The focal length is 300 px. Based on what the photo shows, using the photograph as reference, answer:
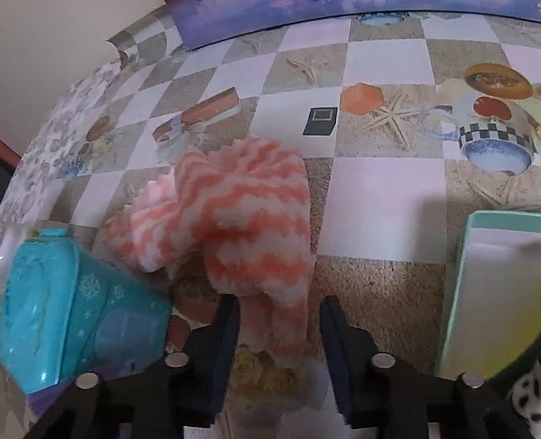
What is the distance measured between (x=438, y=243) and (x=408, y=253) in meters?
0.02

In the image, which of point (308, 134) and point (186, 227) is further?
point (308, 134)

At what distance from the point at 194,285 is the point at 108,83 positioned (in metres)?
0.42

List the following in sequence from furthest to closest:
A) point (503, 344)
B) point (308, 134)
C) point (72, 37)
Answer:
point (72, 37) → point (308, 134) → point (503, 344)

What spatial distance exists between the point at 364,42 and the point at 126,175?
24.3 cm

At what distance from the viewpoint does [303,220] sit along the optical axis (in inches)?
5.40

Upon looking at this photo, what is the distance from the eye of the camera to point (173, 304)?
0.18 m

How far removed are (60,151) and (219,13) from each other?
316 mm

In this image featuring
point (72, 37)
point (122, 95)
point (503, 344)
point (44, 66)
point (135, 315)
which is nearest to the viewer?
point (503, 344)

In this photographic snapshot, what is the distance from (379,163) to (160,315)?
0.502ft

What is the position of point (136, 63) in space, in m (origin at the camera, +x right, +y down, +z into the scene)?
(-0.212, -0.246, 0.401)

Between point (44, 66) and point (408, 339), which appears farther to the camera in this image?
point (44, 66)

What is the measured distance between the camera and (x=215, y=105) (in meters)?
0.25

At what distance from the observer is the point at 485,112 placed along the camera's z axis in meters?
0.15

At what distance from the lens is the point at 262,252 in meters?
0.12

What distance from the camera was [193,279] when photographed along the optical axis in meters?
0.18

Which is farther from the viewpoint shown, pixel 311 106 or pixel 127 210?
pixel 127 210

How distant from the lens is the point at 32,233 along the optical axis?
20.0 cm

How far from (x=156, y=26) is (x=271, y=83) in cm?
27.2

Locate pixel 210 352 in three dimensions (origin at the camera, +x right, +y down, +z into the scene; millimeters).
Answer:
(-18, 40, 84)

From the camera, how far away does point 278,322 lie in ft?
0.38

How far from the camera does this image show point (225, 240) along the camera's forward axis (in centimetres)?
12.5

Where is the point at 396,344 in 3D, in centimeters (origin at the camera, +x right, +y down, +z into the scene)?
(5.7, 5.6, 12.0)
